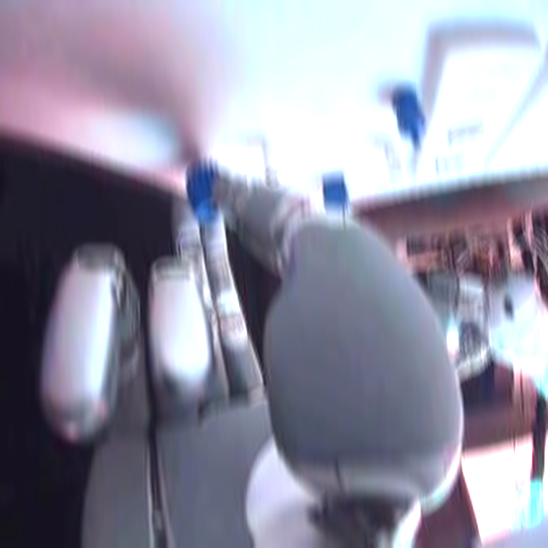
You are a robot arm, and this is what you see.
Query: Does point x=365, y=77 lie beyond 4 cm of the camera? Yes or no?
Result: yes
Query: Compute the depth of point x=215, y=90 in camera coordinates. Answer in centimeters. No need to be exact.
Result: 7
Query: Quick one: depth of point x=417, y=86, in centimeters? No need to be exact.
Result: 7
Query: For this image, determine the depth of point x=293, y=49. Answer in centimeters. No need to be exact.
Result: 6
